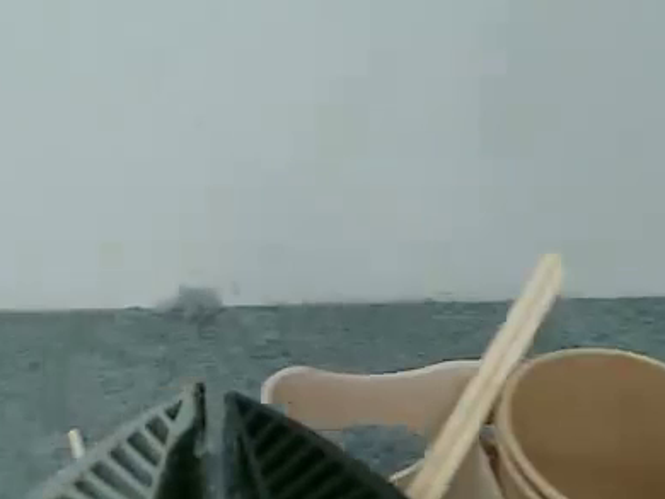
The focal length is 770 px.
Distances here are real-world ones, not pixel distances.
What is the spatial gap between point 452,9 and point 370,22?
47 millimetres

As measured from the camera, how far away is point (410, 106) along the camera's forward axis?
47.6 centimetres

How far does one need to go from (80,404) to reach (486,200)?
29.0cm

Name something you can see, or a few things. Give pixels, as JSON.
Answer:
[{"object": "chopstick", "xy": [502, 360]}, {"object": "basket", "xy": [340, 378]}]

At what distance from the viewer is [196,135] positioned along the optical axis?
0.464 m

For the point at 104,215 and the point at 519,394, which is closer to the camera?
the point at 519,394

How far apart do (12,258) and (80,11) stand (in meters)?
0.170

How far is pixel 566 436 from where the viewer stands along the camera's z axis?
0.945ft

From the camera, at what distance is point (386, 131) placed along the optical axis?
483 millimetres

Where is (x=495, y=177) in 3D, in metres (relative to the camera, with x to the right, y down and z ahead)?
(0.107, -0.047, 0.515)

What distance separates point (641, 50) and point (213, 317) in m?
0.316

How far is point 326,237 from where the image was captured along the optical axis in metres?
0.520

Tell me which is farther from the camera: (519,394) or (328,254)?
(328,254)

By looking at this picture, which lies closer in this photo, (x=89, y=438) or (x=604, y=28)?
(x=89, y=438)

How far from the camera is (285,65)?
449 mm

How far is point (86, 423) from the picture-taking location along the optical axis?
42.4 cm

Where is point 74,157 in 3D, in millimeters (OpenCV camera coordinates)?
(-156, -56, 458)

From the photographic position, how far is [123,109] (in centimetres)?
44.7
